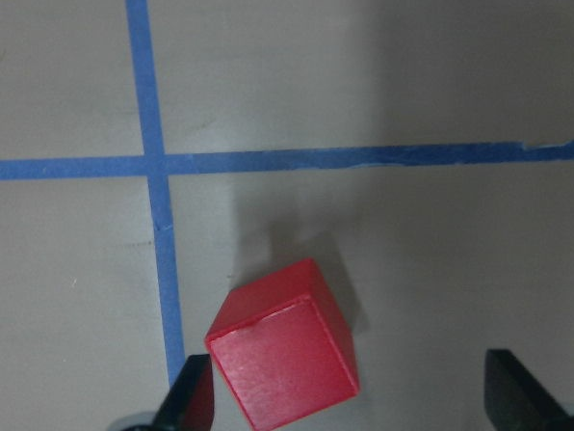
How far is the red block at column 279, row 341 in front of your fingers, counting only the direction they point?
approx. 1.7 cm
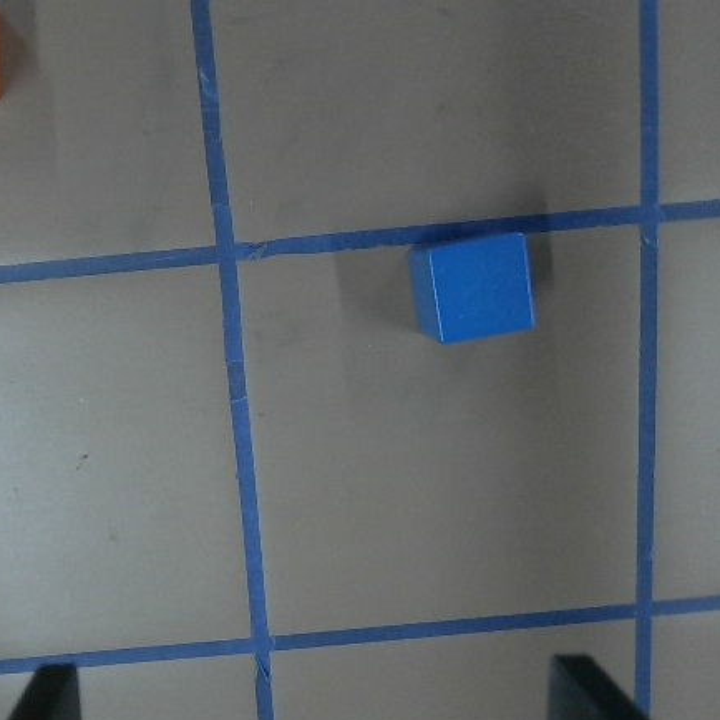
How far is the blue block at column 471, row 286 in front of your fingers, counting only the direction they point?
approx. 23.9 cm
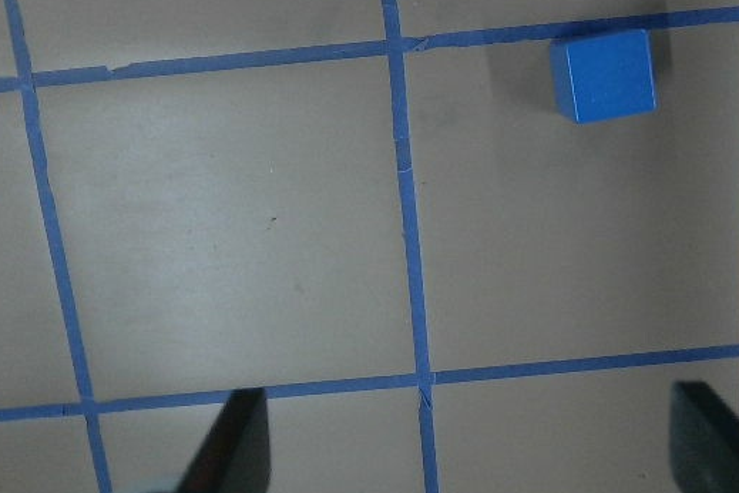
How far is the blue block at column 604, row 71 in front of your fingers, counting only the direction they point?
approx. 24.3 cm
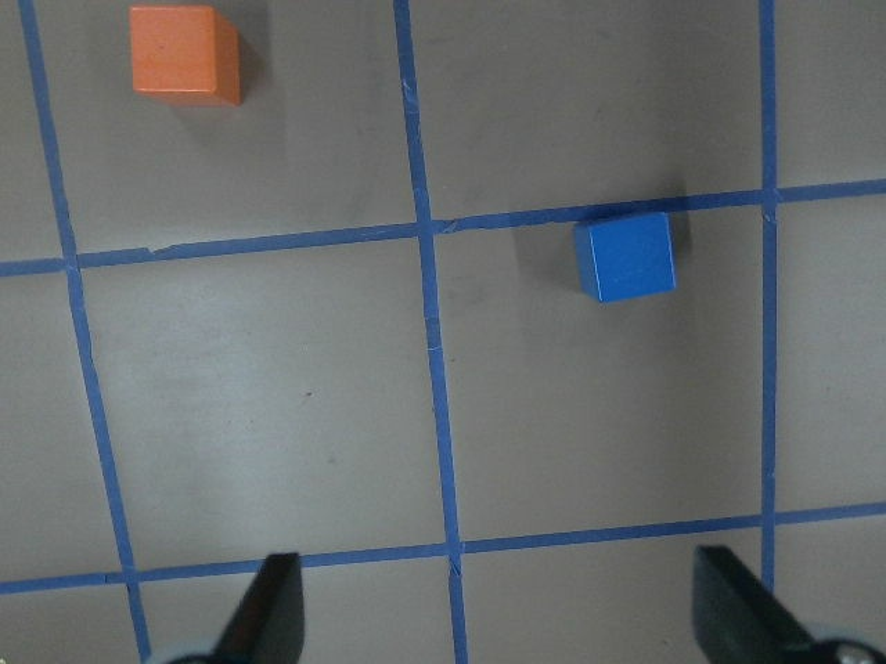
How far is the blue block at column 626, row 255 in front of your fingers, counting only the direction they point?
approx. 24.8 cm
